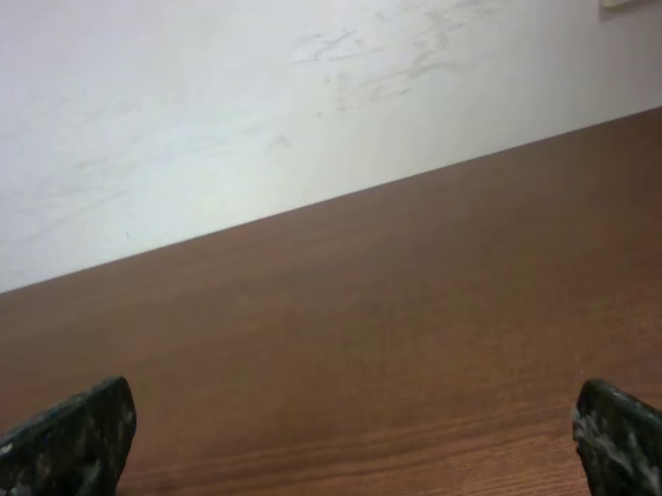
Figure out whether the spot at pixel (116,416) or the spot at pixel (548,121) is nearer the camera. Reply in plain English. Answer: It's the spot at pixel (116,416).
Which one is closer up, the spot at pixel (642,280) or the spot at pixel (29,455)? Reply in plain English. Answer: Looks like the spot at pixel (29,455).
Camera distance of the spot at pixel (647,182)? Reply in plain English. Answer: Roughly 0.428 m.
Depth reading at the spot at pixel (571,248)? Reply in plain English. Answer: About 0.379 m.
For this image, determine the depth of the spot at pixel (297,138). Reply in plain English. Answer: 0.591 m or so.
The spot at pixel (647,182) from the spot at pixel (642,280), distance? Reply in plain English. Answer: They're about 0.161 m apart.
